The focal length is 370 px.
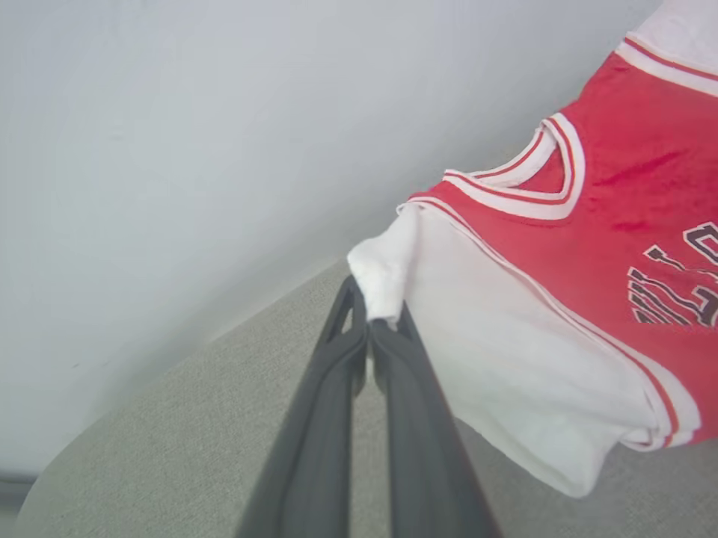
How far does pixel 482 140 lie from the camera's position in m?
0.546

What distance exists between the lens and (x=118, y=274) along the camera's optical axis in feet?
1.565

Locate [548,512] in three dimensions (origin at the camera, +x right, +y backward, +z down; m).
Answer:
(0.116, -0.215, 0.150)

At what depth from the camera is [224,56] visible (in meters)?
0.359

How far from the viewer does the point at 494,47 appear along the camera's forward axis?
450 mm

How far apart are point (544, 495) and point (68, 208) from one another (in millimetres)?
509

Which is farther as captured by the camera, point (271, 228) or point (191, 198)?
point (271, 228)

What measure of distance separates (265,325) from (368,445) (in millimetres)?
186

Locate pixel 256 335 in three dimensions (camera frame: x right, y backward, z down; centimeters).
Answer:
(-10.4, -38.4, 6.8)

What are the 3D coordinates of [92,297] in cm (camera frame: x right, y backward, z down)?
(-34.3, -48.4, 3.7)

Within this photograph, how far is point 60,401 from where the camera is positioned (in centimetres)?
58.7

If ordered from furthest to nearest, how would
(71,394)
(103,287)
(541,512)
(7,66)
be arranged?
(71,394)
(103,287)
(7,66)
(541,512)

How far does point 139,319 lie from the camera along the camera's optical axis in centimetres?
53.6

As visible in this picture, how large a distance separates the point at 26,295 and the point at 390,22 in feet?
1.752

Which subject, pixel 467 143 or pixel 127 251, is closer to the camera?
pixel 127 251

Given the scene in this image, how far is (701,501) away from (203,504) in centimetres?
33.4

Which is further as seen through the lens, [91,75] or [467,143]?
[467,143]

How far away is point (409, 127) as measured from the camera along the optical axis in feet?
1.591

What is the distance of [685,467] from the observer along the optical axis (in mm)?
204

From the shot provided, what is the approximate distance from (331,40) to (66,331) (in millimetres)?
505

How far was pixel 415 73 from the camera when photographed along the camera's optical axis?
43.8 cm

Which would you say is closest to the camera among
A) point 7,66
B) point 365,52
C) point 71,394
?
point 7,66

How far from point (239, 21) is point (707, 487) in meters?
0.511
